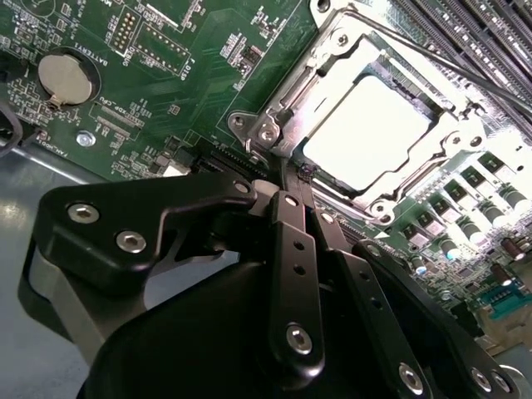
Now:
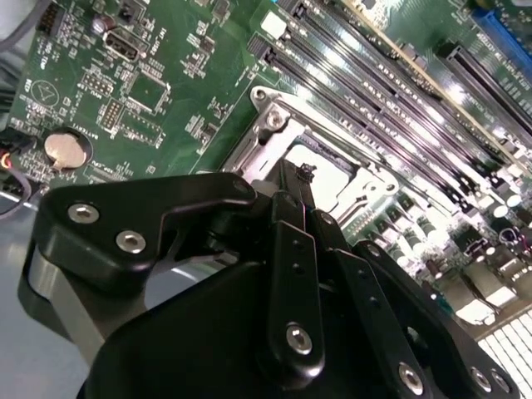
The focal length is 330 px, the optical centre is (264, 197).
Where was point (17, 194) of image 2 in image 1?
[6, 137]
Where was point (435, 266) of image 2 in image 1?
[514, 245]
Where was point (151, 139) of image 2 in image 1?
[176, 67]
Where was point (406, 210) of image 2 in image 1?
[492, 172]
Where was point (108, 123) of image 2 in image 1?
[120, 43]
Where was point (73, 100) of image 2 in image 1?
[74, 9]
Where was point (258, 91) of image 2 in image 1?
[321, 0]
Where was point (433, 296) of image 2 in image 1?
[507, 282]
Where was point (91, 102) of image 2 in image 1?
[99, 12]
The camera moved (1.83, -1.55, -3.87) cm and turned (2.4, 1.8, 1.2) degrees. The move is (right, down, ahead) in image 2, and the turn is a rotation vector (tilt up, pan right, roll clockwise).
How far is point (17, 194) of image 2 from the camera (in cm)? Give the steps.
Match in image 1: (6, 137)
Lens distortion: small
With the camera's turn undone = (6, 137) rotated by (-2.4, -1.8, -1.2) degrees = (-10, 155)
Shift in y = 155 - 194 = -39 px
Pixels from centre = 155 - 197 = -42 px
Depth = (focal length * move down - pixels from centre * move ahead) / shift = (330 * (-1.55) - (-42) * (-3.87)) / (-39) = (-511.5 - 162.54) / (-39) = -674.04 / (-39) = 17.3 cm
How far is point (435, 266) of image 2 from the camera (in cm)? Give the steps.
Match in image 1: (514, 245)
Lens distortion: small
With the camera's turn undone = (514, 245) rotated by (-2.4, -1.8, -1.2) degrees = (501, 253)
Shift in x = 501 - 435 = 66 px
Pixels from centre = 501 - 264 = 237 px
Depth = (focal length * move right - pixels from centre * move ahead) / shift = (330 * 1.83 - 237 * (-3.87)) / 66 = (603.9 - (-917.19)) / 66 = 1521.09 / 66 = 23.0 cm
